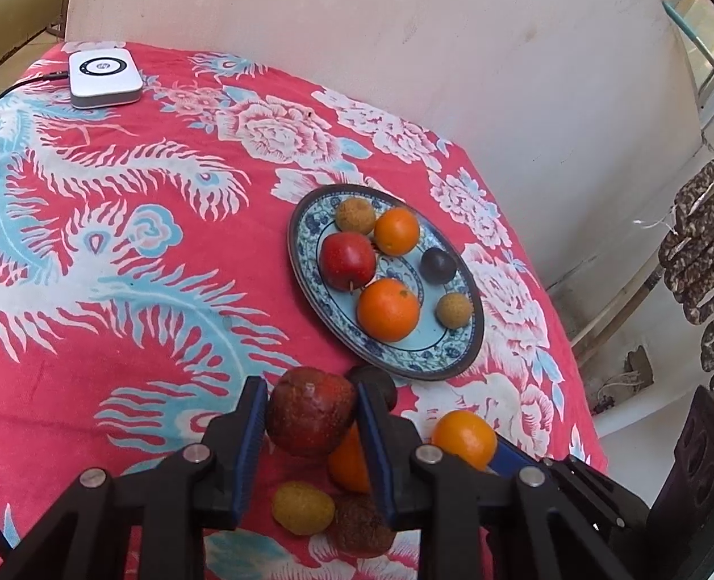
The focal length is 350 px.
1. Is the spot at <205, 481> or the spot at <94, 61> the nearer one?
The spot at <205, 481>, it seems.
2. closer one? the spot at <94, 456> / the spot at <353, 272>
That would be the spot at <94, 456>.
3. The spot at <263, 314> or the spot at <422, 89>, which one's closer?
The nearer one is the spot at <263, 314>.
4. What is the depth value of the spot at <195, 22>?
It's roughly 24.7 centimeters from the lens.
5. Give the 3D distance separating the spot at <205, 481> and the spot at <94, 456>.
Straight line: 7.0 centimeters.
